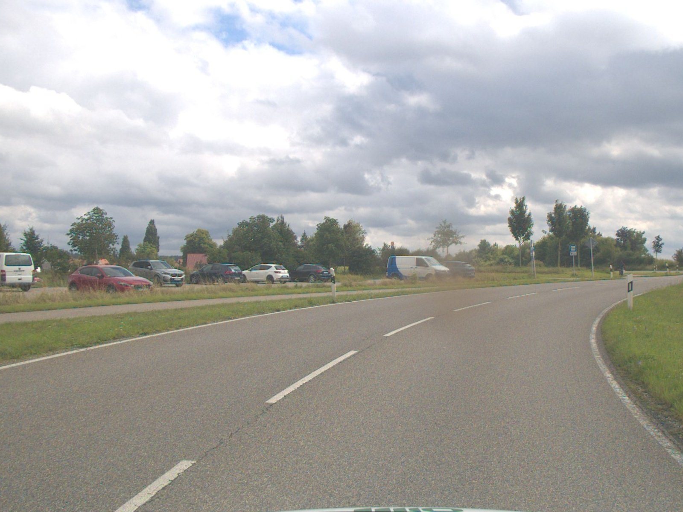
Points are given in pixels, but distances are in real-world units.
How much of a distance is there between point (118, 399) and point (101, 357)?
113 inches

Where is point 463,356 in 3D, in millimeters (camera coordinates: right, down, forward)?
(1829, 1434, 10223)

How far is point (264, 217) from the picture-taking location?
5959 cm

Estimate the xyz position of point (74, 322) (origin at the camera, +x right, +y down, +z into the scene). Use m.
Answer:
(-5.97, 1.42, 15.68)

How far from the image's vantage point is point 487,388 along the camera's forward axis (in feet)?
26.3

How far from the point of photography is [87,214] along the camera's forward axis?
151ft

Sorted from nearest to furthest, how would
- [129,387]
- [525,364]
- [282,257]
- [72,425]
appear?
[72,425] < [129,387] < [525,364] < [282,257]

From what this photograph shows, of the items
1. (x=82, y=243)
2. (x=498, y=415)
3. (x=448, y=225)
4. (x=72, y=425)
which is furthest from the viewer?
(x=448, y=225)

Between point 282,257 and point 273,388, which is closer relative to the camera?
point 273,388

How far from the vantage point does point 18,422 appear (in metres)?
6.17

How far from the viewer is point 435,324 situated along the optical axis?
48.0ft

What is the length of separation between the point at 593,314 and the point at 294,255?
180ft

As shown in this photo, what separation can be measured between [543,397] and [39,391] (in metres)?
5.34

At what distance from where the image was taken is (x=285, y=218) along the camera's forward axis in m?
72.4

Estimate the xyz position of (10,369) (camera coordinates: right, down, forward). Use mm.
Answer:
(-4085, 1334, 8708)

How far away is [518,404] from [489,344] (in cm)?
463

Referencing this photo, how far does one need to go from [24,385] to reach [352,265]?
6523cm

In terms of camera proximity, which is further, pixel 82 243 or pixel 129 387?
pixel 82 243

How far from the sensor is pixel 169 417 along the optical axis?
6370 mm

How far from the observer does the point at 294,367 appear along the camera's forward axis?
29.9 feet

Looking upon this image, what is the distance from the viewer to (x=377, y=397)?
7463 millimetres

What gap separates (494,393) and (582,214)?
2837 inches
